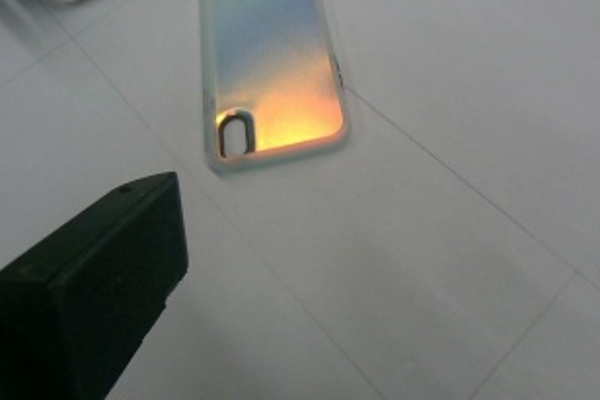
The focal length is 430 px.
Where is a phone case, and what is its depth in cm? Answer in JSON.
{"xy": [273, 100], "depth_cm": 23.2}
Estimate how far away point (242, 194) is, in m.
0.21
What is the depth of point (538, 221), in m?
0.19
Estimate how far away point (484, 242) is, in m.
0.19
